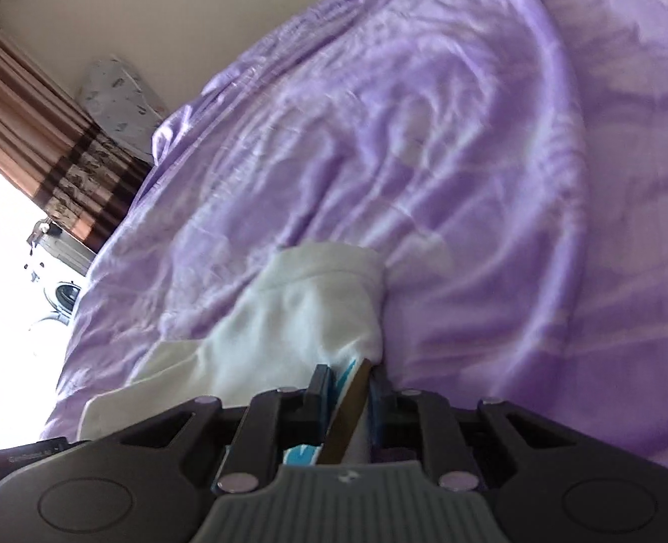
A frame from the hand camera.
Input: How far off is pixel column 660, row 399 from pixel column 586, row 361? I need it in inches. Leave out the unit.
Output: 1.3
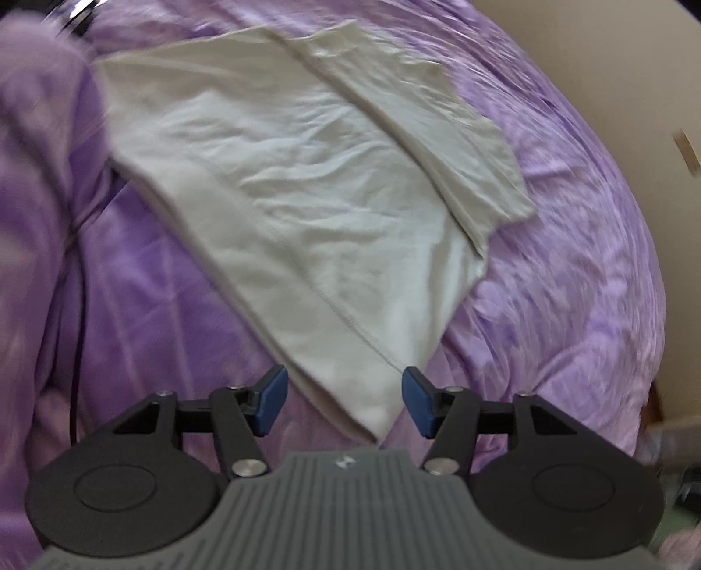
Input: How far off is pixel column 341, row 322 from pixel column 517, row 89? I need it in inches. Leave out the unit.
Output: 37.7
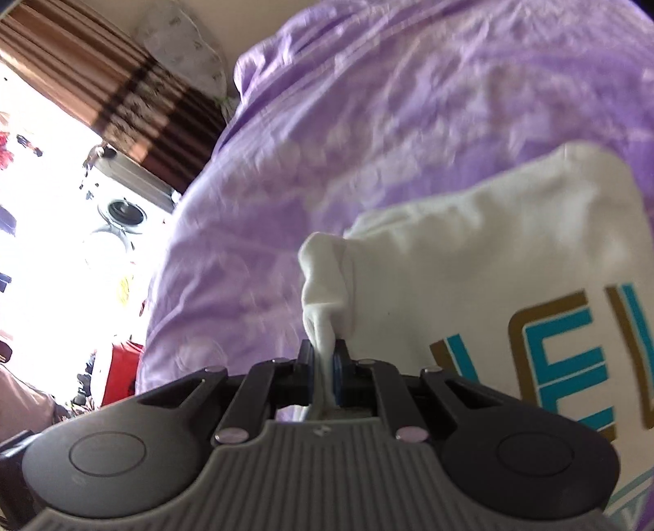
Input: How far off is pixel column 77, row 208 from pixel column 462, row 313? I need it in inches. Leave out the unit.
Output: 97.2
